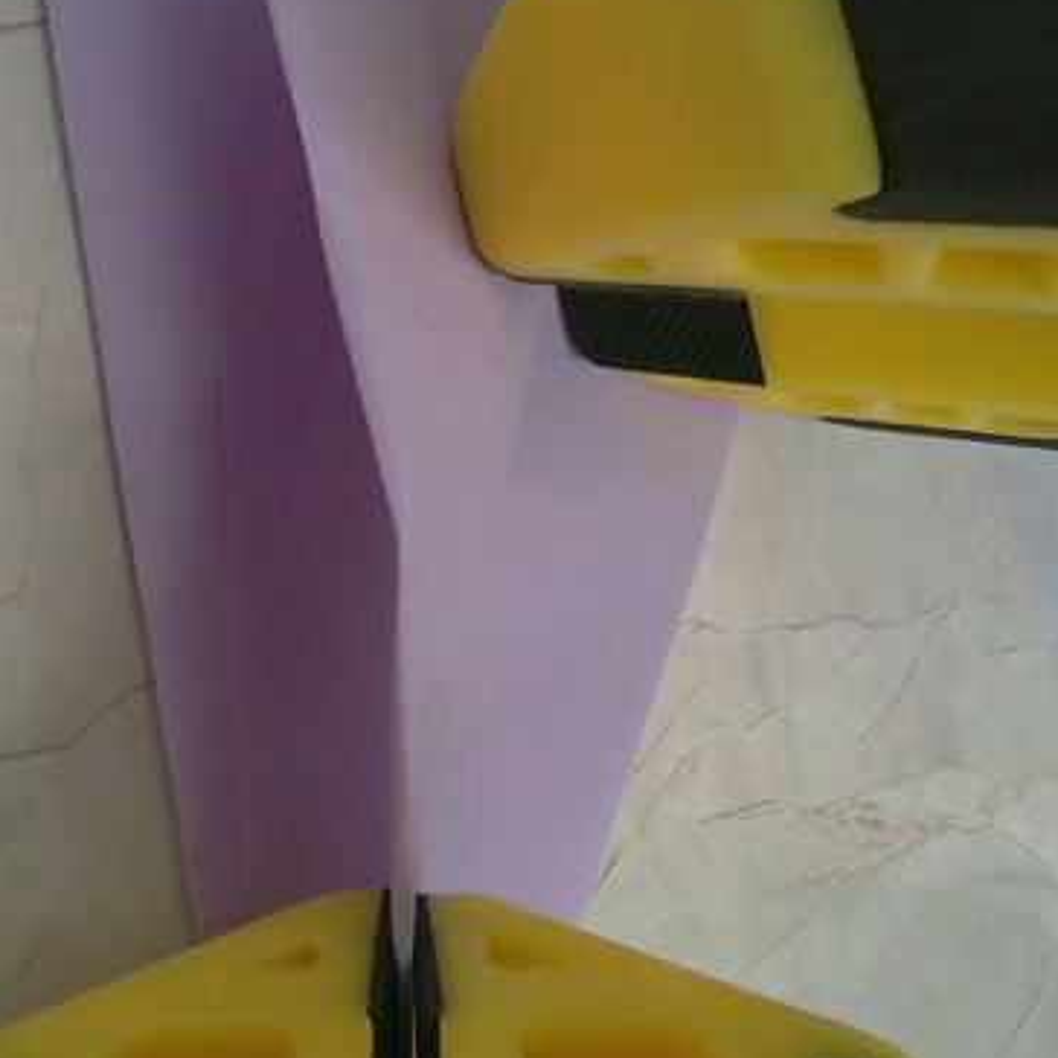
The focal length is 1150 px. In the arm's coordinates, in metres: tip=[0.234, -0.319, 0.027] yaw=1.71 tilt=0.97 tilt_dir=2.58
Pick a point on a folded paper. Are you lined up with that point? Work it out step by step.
Folded paper: at (469, 489)
Where the gripper would land if lowered straight down: (322, 941)
Offset right in the image ≈ 0.020 m
Offset up in the image ≈ 0.045 m
Image right, in the arm's axes = (cos(yaw), sin(yaw)) = (cos(1.71), sin(1.71)) = (-0.139, 0.990)
Image up, in the arm's axes = (-sin(yaw), cos(yaw)) = (-0.990, -0.139)
Move = offset right × image right + offset up × image up = 0.020 × (-0.139, 0.990) + 0.045 × (-0.990, -0.139) = (-0.047, 0.014) m
New position = tip + move = (0.234, -0.319) + (-0.047, 0.014) = (0.187, -0.305) m
Length of the move = √((-0.047)² + 0.014²) = 0.049 m
Lined up (within 0.02 m)? 0.049 ≥ 0.02, so no
